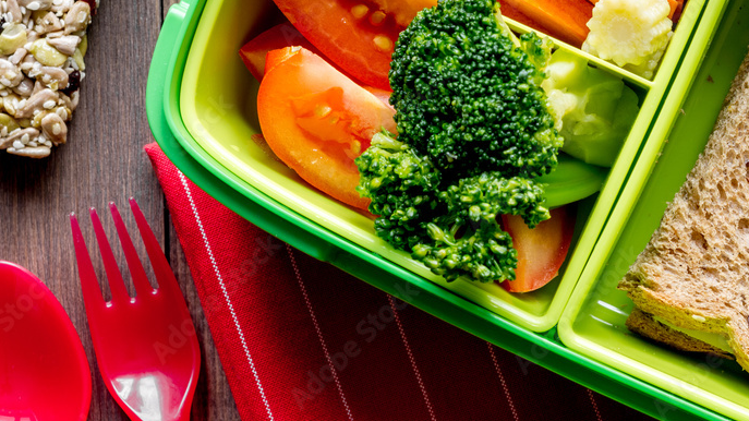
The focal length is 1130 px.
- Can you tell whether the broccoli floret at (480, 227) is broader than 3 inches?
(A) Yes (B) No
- (B)
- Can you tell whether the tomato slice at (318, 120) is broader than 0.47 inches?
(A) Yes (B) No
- (A)
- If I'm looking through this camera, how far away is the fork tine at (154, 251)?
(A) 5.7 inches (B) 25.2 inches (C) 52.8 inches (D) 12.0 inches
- (D)
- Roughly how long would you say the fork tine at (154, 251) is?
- 1.0 inches.
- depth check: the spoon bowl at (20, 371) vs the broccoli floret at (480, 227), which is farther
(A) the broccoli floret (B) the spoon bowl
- (B)
